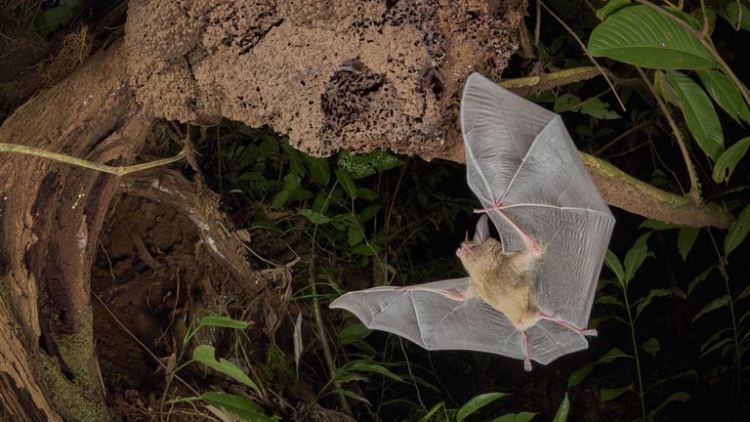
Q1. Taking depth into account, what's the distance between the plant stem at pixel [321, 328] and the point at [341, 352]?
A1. 6.2cm

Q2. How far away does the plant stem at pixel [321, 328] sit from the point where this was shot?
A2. 104.4cm

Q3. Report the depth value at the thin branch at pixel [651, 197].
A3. 79.1cm

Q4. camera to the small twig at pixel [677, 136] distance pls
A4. 83.4cm

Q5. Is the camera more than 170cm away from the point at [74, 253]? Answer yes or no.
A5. no

